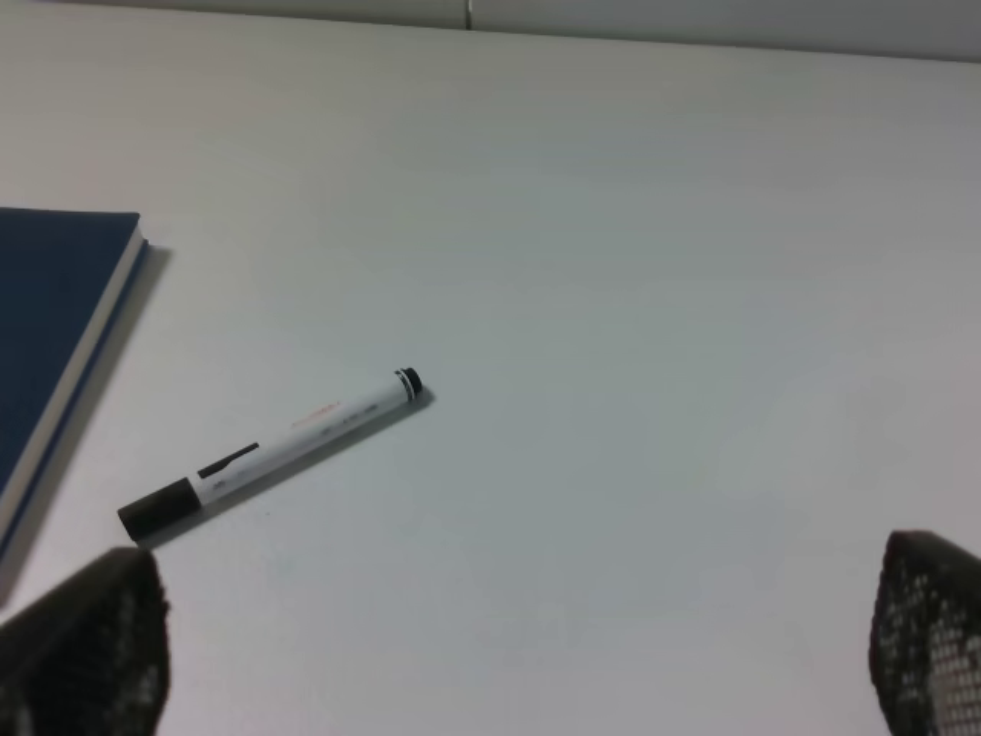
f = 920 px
how far is the white pen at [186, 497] off the gripper centerline, left or right?

Left by 13.3 centimeters

How far does the hand need to go straight ahead to be even with the navy notebook?

36.3 centimeters

In image terms, is the navy notebook left of the end effector?

Yes

Tell me the along-axis distance from the gripper's tips to the white pen.

25.1 centimeters

